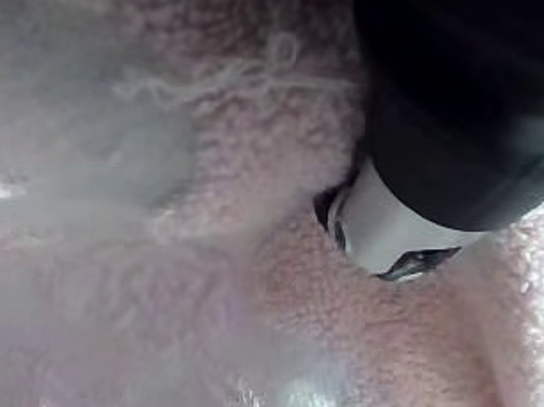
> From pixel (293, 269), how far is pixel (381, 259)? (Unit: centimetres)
2.7 cm.
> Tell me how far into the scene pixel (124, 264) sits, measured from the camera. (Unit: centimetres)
12.7 cm.
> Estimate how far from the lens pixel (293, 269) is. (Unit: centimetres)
12.0 cm.
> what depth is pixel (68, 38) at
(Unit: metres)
0.104 m.
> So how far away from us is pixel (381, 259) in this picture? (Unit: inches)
3.9 in.
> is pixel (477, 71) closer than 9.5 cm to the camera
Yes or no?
Yes.
